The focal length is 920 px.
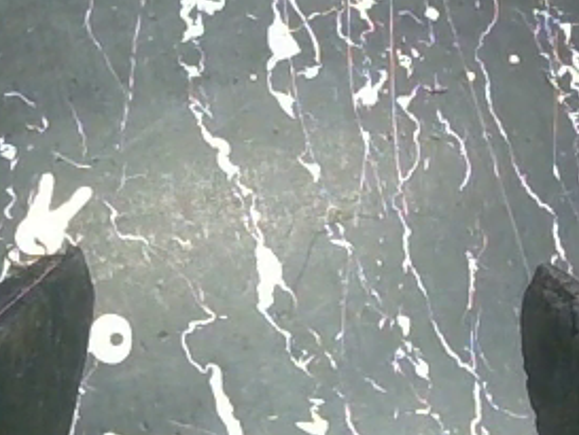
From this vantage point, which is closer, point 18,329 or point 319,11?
point 18,329

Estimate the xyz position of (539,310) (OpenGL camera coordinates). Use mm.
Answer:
(37, -14, -136)

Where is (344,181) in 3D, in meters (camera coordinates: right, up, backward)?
(0.026, 0.017, -0.429)

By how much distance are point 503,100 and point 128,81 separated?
18.6 cm

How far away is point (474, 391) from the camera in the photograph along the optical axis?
434mm

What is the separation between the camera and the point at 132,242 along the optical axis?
1.315 ft

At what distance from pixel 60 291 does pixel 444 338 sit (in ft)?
1.052

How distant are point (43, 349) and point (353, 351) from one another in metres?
0.304

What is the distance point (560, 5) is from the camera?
472 mm

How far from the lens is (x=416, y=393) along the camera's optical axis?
42.6cm

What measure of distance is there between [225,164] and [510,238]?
5.68 inches

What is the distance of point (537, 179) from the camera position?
1.496 feet

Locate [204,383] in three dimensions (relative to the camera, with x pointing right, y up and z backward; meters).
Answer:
(-0.036, -0.071, -0.402)

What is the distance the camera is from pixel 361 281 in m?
0.426

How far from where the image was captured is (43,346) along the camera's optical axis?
12.6 centimetres

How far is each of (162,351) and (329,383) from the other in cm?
7.7

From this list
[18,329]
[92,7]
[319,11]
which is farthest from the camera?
[319,11]

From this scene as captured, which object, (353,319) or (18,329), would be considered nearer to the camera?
(18,329)

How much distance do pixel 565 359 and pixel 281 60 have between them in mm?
323

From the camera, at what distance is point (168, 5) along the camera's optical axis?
417mm

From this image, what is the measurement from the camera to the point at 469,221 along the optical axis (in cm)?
44.3

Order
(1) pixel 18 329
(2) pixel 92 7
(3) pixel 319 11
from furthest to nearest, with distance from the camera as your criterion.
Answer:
(3) pixel 319 11 → (2) pixel 92 7 → (1) pixel 18 329
